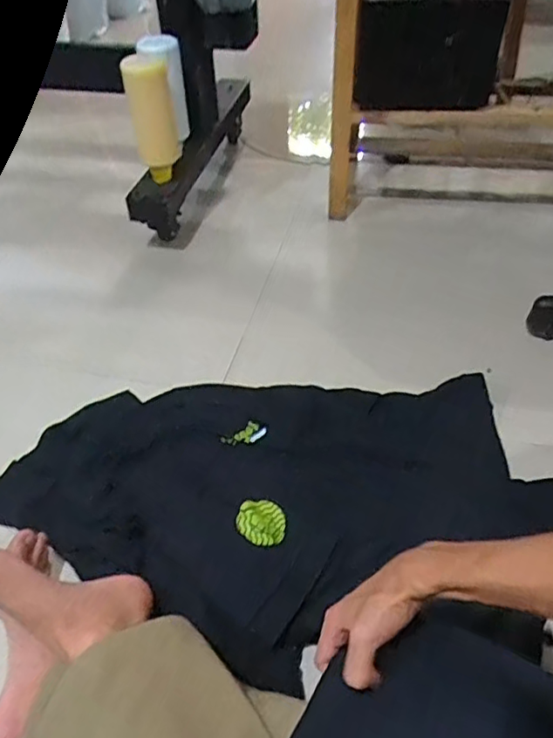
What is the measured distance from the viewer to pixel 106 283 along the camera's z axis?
1433mm

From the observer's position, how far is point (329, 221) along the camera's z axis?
145.7 centimetres

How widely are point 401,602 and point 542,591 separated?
11.5cm

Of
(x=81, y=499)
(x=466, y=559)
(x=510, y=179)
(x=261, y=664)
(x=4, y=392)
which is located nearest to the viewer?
(x=466, y=559)

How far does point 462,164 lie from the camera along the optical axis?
5.215ft

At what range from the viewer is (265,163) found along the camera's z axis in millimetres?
1677

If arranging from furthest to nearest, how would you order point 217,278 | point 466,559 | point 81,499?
point 217,278, point 81,499, point 466,559

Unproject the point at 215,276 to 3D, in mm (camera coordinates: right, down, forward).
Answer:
(-142, -215, 1372)

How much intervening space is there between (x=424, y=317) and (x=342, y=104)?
0.49m

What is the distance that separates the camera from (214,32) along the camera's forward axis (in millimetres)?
1412

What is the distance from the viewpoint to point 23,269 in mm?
1419

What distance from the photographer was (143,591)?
670mm

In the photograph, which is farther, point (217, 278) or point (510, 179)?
point (510, 179)

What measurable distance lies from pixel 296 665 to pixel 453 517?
30.2 cm

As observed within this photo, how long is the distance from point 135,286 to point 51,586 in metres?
0.91

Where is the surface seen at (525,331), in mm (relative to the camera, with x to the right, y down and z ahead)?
(459, -68, 1083)

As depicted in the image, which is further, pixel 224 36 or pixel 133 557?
pixel 224 36

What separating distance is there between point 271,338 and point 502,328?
1.620 feet

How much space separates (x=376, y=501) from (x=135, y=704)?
1.424 feet

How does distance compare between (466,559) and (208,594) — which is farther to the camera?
(208,594)

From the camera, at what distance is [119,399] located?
1.00m

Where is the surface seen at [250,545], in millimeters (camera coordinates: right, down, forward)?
(-32, 223, 741)

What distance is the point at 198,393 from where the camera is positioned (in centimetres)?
98.3
